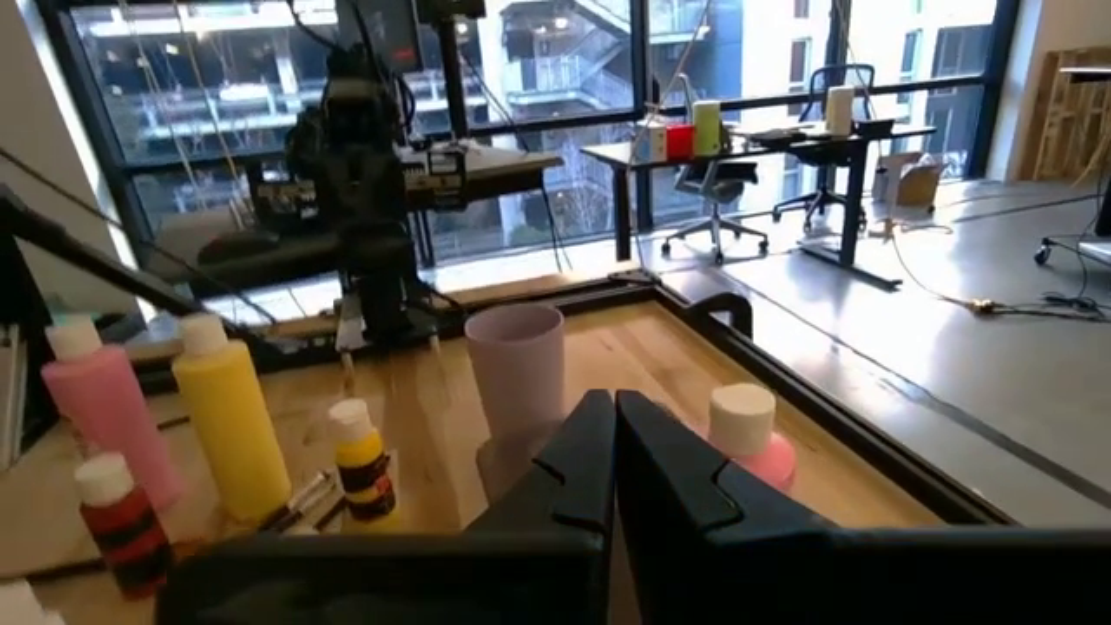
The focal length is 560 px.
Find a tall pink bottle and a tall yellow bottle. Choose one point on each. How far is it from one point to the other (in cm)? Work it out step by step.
Tall pink bottle: at (91, 379), depth ≈ 40.6 cm
Tall yellow bottle: at (214, 367), depth ≈ 39.3 cm
Offset across the image ≈ 10.0 cm
Depth offset = 40.6 − 39.3 = 1.3 cm
Straight-line distance = √(offset across the image² + depth offset²) = √(10.0² + 1.3²) = 10.1 cm
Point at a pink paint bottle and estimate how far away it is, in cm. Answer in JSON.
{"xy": [747, 440], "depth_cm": 23.3}
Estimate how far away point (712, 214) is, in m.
3.630
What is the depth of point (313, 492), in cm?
46.4
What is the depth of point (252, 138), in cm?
327.4
